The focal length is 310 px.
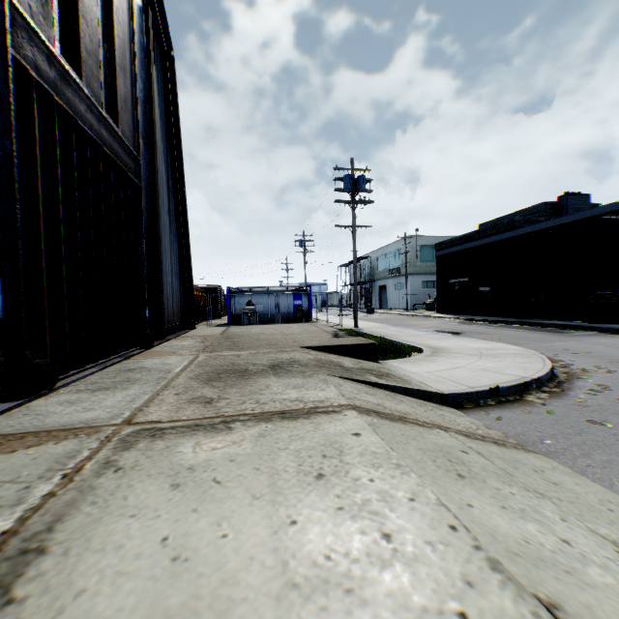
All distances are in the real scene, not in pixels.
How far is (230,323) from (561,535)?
24.2 metres

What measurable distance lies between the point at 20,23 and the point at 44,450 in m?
5.46

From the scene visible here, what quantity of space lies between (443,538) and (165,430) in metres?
2.36

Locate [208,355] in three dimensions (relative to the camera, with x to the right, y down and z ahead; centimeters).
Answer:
(-225, 102, 690)

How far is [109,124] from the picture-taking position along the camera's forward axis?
6.63 meters

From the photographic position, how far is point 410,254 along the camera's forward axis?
4138cm

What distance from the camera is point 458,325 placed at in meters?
20.0

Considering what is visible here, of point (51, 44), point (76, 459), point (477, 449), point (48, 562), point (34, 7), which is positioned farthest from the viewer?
point (51, 44)

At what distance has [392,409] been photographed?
371cm

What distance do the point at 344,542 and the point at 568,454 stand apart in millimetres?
3541

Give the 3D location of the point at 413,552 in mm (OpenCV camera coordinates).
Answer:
(465, 1087, 1383)

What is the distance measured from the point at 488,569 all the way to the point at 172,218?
13662 mm

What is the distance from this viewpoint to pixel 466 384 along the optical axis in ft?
19.0

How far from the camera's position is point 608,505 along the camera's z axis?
96.6 inches

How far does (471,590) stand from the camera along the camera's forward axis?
1197 mm

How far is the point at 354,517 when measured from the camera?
1.62 m

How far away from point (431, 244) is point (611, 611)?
44652 mm

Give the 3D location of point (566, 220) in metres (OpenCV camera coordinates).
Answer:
(14.09, -4.91, 16.98)

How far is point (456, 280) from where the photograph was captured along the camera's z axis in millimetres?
28469

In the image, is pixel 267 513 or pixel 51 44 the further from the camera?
pixel 51 44

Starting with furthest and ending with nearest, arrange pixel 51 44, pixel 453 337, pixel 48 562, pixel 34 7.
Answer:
pixel 453 337 > pixel 51 44 > pixel 34 7 > pixel 48 562

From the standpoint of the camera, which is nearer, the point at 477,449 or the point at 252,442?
the point at 252,442

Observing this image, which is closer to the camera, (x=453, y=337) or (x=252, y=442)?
(x=252, y=442)
